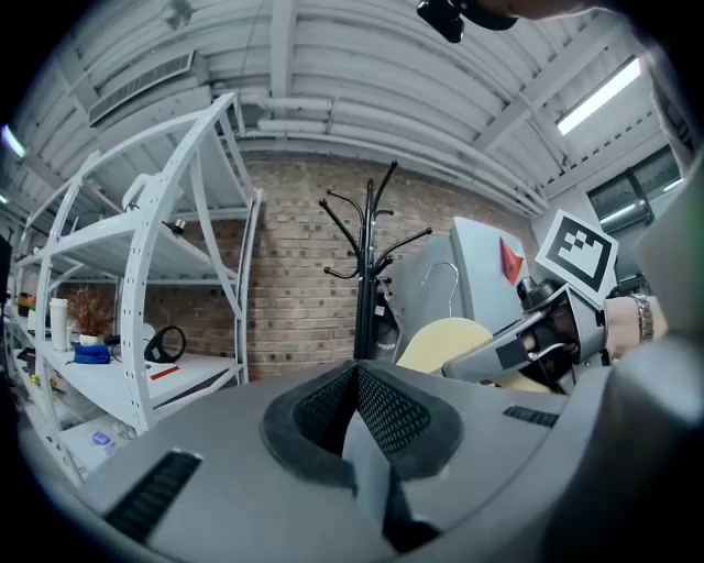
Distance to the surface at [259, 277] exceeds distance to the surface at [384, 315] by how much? Roughly 27.9 cm.
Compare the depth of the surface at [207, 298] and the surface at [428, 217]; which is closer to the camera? The surface at [207, 298] is closest.
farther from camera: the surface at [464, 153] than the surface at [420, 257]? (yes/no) yes
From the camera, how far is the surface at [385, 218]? 114.9 cm, roughly.
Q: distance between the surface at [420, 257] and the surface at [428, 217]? Best guess: 81.9 cm.
